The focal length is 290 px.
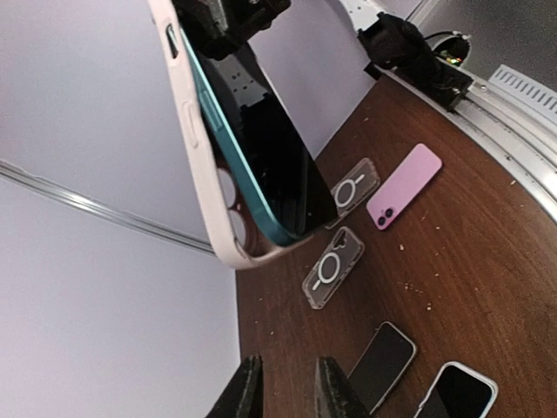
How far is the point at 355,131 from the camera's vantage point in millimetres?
583

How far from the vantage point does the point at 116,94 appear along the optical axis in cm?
57.2

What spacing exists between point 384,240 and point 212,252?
0.671 m

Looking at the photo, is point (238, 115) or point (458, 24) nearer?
point (238, 115)

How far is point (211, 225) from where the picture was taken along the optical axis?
92 millimetres

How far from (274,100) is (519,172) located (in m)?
0.309

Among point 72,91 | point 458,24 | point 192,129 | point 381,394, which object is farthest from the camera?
point 72,91

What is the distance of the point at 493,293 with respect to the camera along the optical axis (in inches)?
10.22

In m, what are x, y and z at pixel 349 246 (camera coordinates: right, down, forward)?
(0.106, 0.047, 0.485)

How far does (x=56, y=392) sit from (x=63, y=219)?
499 millimetres

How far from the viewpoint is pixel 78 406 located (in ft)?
1.366

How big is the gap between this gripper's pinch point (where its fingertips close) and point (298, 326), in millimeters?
463

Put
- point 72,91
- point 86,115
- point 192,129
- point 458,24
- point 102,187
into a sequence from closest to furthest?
point 192,129, point 458,24, point 72,91, point 86,115, point 102,187

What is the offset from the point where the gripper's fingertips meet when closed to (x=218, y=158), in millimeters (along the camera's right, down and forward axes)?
(-23, -72, -1)

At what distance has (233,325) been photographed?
0.765 metres

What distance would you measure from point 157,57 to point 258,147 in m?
0.610

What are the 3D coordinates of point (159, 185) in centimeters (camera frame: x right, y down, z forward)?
(-35.5, -9.2, 76.6)

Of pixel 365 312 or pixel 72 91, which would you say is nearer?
pixel 365 312

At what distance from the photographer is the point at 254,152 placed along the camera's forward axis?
94mm

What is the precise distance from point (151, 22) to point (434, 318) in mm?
729

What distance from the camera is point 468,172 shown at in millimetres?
334

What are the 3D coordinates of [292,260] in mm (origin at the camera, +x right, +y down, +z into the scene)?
(14, 92, 622)

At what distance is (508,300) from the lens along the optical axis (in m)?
0.242

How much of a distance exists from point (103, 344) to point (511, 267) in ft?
2.539

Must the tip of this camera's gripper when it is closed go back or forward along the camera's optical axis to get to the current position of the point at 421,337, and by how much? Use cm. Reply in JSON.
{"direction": "forward", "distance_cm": 22.5}

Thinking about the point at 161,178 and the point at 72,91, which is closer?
the point at 72,91

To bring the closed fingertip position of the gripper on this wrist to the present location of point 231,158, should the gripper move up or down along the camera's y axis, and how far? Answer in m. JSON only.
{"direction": "up", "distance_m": 0.071}
